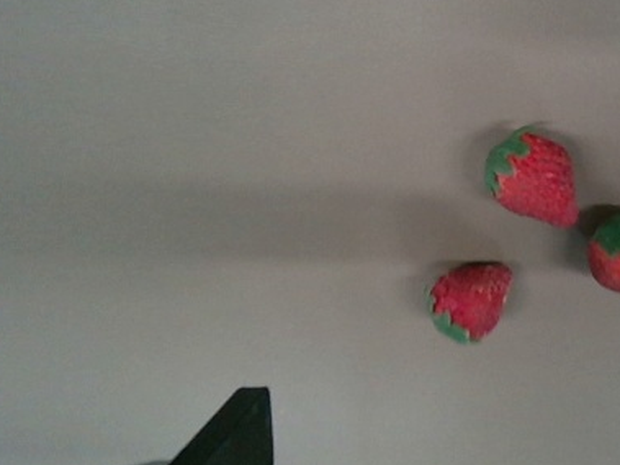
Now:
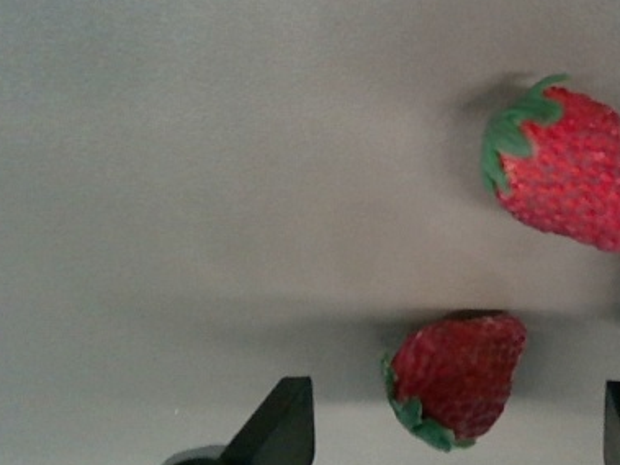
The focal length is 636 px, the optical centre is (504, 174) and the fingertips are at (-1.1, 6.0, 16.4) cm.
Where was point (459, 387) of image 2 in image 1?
[472, 307]
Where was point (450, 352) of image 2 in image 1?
[467, 287]
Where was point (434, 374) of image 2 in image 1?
[457, 299]
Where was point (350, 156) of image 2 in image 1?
[407, 169]
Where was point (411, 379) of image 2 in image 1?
[443, 301]
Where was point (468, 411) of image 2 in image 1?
[478, 321]
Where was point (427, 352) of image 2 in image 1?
[453, 286]
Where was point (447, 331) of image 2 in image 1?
[464, 274]
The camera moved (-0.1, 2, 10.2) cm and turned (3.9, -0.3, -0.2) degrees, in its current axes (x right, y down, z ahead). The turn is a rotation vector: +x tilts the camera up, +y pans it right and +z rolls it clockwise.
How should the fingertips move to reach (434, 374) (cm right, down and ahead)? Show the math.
Match in image 1: (457, 299)
Lens distortion: small, but the point shifts too little to triangulate reliably
Estimated depth ≈ 15.3 cm
Right of the camera = (x − centre x) × depth / focal length = (434 − 504) × 15.3 / 636 = -1.7 cm
Down from the camera = (y − centre y) × depth / focal length = (374 − 174) × 15.3 / 636 = 4.8 cm
From the fingertips = (right, down, depth) − fingertips = (-1.7, 4.8, 15.3) − (-1.1, 6.0, 16.4) = (-0.6, -1.2, -1.1) cm
Would the fingertips close on that exact spot? maybe
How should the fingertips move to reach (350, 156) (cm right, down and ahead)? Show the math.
Match in image 1: (407, 169)
Lens distortion: small
Without the rotation = (407, 169) rotated by (-3.9, 0.3, 0.2) degrees = (410, 212)
Shift in x = 410 − 350 = 60 px
Pixels from centre = 410 − 504 = -94 px
Depth = (focal length × move right − pixels from centre × move ahead) / shift = (636 × (-0.1) − (-94) × 10.2) / 60 = (-63.6 − (-958.8)) / 60 = 895.2 / 60 = 14.9 cm
Right of the camera = (x − centre x) × depth / focal length = (350 − 504) × 14.9 / 636 = -3.6 cm
Down from the camera = (y − centre y) × depth / focal length = (156 − 174) × 14.9 / 636 = -0.4 cm
From the fingertips = (right, down, depth) − fingertips = (-3.6, -0.4, 14.9) − (-1.1, 6.0, 16.4) = (-2.5, -6.4, -1.5) cm
Would the fingertips close on that exact spot? no
